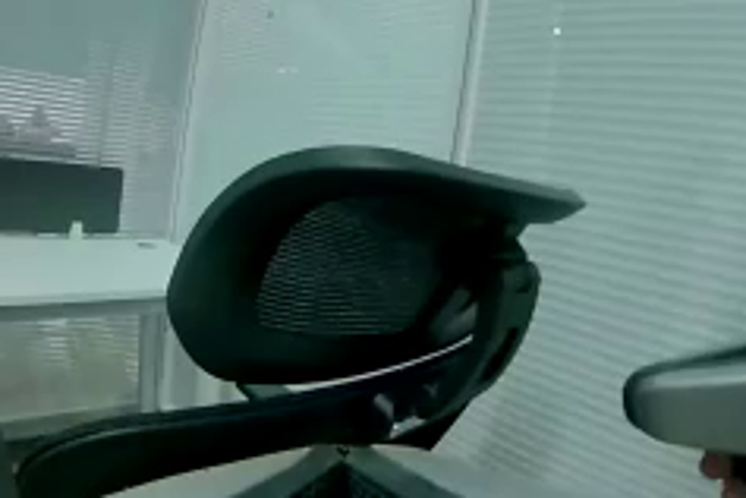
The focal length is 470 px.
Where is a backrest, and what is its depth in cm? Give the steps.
Position in the image: (335, 263)
Edge pixels: (177, 266), (505, 266)
Size in the image = 505 - 177 = 328 px
Physical size ≈ 20.3 cm
Distance from the camera = focal length × physical size / size in the image = 470 × 20.3 / 328 = 29.1 cm
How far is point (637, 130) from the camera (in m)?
0.685
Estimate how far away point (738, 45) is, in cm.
57.1
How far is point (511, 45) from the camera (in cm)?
84.7
